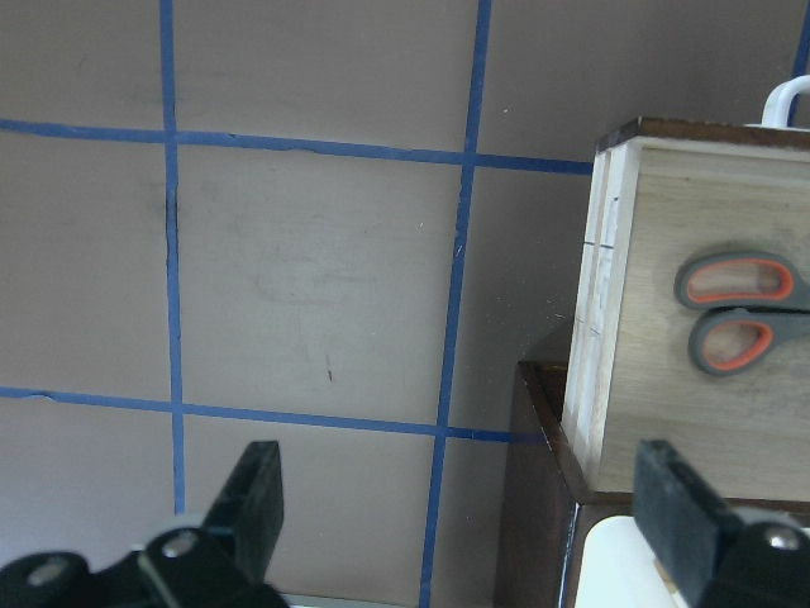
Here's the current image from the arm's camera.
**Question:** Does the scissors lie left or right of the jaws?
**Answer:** right

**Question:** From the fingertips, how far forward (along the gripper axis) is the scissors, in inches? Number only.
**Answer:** 8.3

